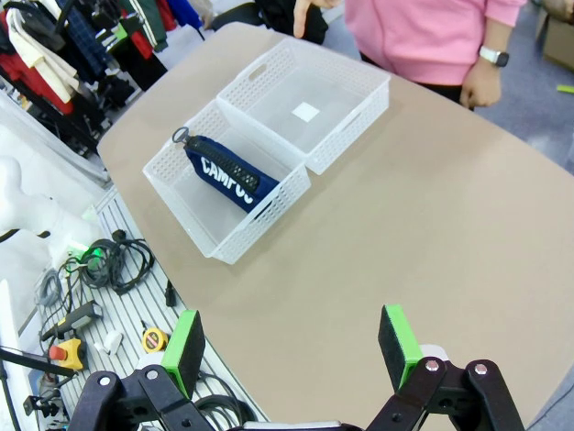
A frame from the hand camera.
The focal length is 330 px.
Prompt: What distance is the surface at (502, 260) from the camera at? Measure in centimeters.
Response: 39.9

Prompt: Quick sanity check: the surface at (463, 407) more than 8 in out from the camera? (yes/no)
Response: no

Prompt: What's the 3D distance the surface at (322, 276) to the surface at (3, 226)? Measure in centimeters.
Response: 75.5

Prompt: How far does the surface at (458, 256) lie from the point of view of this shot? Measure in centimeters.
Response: 42.7

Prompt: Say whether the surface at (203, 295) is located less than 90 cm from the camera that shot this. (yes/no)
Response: yes

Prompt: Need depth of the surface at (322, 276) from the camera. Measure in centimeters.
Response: 48.9

